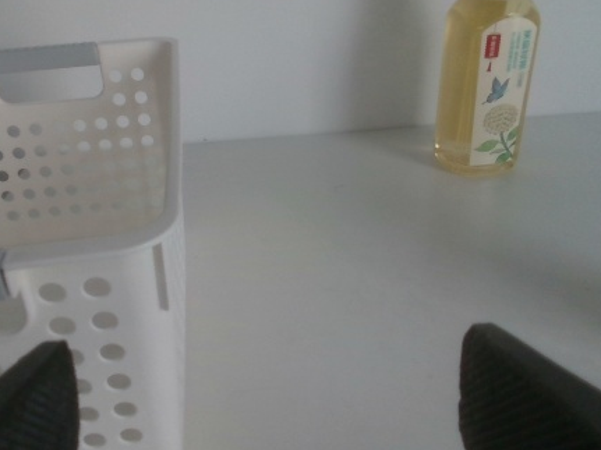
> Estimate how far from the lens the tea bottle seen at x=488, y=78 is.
Estimated at 490 mm.
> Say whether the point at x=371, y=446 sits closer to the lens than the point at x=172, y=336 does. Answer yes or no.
No.
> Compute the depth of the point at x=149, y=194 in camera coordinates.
That's 457 mm.
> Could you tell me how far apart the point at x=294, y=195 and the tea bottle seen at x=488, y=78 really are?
I'd say 175 mm.
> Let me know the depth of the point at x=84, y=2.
Somewhere near 534 mm.
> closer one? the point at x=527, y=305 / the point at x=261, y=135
Closer: the point at x=527, y=305
